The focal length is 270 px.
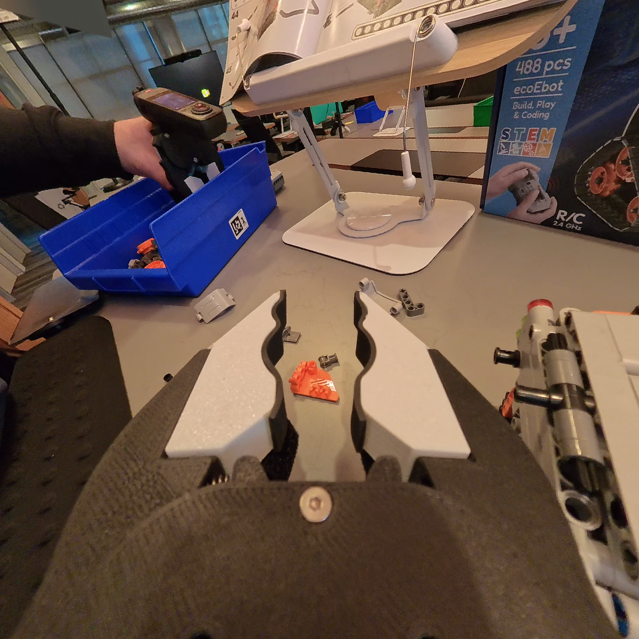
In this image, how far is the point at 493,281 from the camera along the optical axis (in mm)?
246

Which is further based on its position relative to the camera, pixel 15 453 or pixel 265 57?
pixel 265 57

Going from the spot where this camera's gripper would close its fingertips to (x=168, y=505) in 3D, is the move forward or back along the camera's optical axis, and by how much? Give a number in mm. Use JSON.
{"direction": "back", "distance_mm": 103}

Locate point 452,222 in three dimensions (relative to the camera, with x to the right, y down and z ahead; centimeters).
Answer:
(15.9, -11.6, 32.1)

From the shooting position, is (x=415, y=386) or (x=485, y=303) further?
(x=485, y=303)

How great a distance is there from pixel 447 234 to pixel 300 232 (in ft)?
0.656

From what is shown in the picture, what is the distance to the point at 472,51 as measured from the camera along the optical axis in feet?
0.568

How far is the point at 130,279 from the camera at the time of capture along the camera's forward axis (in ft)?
1.081

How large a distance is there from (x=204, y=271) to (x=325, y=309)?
0.591 ft

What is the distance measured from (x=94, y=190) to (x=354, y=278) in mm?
4833

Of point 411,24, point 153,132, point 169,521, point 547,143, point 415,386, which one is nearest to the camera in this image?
point 169,521

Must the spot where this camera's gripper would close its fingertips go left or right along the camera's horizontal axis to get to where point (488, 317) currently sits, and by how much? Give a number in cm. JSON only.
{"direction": "right", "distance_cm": 13.8}

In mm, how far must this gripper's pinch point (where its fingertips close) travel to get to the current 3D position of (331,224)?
274

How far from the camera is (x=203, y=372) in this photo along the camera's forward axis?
0.083m

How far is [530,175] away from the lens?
0.264 metres

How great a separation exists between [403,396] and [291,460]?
0.432 feet

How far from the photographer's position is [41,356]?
11.76 inches

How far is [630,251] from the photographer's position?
23.1 cm

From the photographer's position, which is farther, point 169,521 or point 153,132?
point 153,132

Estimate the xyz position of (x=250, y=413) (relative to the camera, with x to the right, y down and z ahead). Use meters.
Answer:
(-0.018, 0.025, 0.070)

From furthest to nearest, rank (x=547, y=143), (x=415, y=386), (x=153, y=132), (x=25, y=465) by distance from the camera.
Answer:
(x=153, y=132) → (x=547, y=143) → (x=25, y=465) → (x=415, y=386)

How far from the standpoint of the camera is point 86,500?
5.3cm

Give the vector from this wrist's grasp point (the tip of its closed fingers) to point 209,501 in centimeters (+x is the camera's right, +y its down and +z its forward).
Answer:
(-2.1, 4.8, -10.3)

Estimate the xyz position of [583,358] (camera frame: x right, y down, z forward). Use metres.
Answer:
(0.076, 0.011, 0.077)

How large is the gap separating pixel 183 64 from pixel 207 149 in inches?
259.04

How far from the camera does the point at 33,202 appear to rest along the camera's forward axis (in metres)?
1.637

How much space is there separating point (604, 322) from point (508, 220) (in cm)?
27.9
